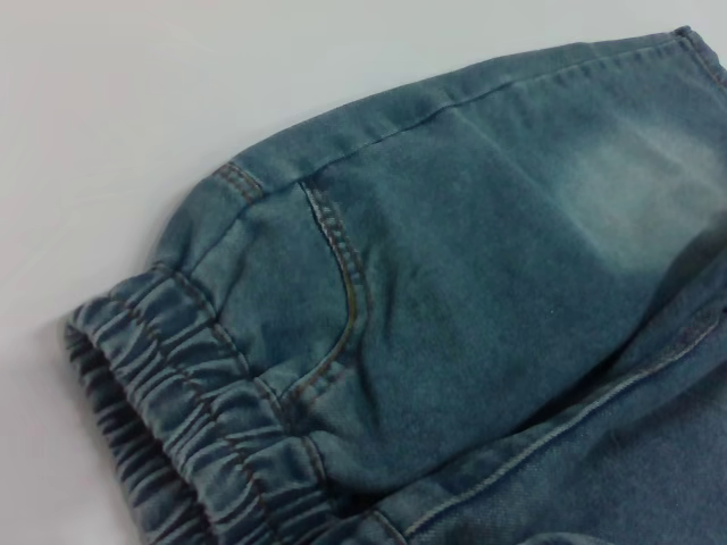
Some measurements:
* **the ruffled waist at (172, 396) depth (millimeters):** 263
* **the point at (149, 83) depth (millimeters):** 340
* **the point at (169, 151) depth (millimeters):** 327
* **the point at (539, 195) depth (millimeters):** 397
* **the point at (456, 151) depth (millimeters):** 391
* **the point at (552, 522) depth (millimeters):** 288
